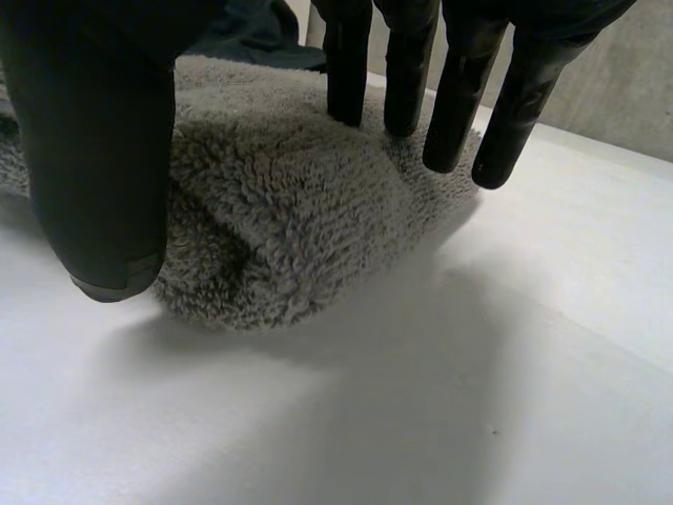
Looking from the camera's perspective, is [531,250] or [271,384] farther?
[531,250]

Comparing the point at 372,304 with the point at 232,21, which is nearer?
the point at 372,304

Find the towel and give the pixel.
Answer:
[296, 231]

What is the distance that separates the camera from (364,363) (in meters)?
0.131

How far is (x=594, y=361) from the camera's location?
14.6 centimetres

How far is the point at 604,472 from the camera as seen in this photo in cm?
10.9

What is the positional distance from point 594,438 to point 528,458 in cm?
2.3

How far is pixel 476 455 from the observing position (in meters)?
0.111

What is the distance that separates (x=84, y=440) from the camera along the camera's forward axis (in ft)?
0.327

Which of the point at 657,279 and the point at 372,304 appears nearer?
the point at 372,304

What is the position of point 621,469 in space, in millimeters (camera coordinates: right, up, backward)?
(78, -59, -110)

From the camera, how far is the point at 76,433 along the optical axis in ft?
0.331

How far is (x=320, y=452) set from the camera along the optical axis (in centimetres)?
10.4

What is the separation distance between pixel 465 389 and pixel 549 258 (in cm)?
11.3

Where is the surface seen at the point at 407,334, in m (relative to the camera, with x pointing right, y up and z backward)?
(0.026, -0.030, -0.145)

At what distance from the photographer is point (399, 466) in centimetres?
10.5

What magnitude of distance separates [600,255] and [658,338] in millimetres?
69

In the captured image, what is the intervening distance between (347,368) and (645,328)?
131 mm
